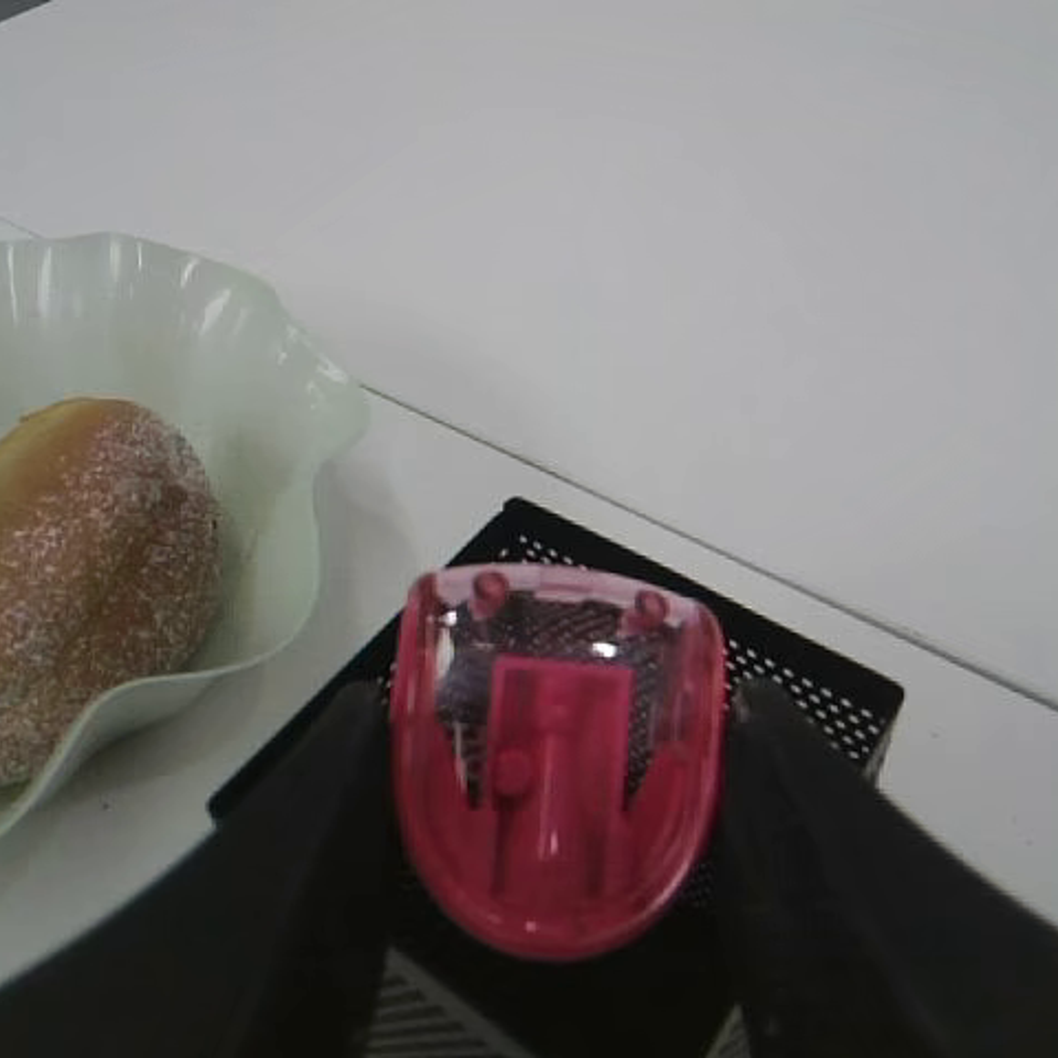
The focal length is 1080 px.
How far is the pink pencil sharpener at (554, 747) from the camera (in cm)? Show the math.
Physical size ≈ 3.9 cm
Edge pixels: (542, 959), (566, 567)
Size in pixels = √((566 - 542)² + (959 - 567)²) = 393 px
Depth = focal length × physical size / size in pixels = 1080 × 3.9 / 393 = 10.7 cm
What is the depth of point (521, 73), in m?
0.57
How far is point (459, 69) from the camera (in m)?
0.57
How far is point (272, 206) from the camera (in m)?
0.48
